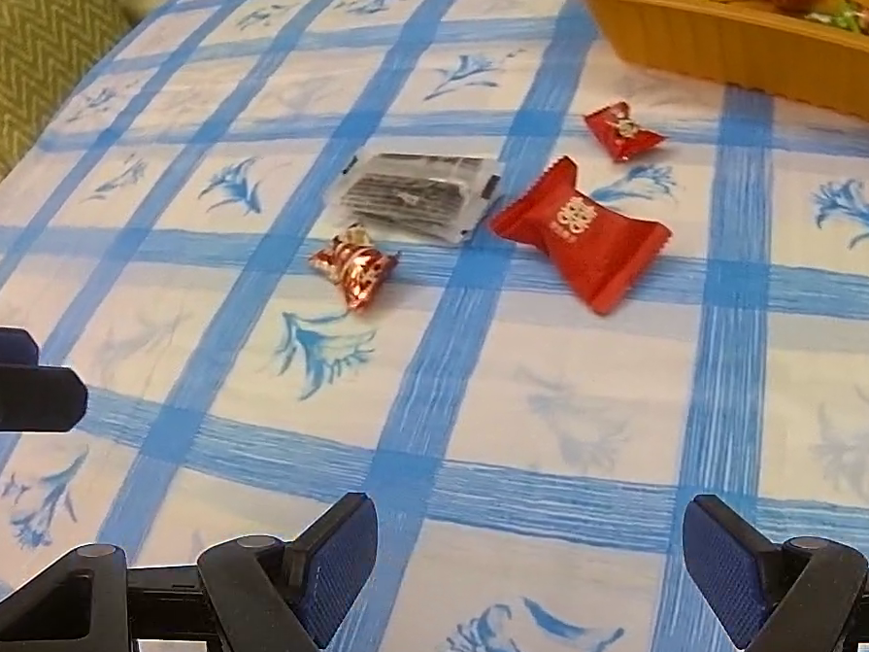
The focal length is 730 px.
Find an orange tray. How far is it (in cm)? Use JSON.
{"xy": [785, 61], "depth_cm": 35.4}
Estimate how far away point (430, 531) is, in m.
0.257
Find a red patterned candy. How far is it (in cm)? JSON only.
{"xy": [353, 267], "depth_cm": 33.0}
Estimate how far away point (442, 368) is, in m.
0.303
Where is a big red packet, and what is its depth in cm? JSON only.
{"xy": [584, 231], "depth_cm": 30.7}
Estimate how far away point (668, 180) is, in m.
0.356
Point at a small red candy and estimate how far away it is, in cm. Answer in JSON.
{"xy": [622, 129], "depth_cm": 36.0}
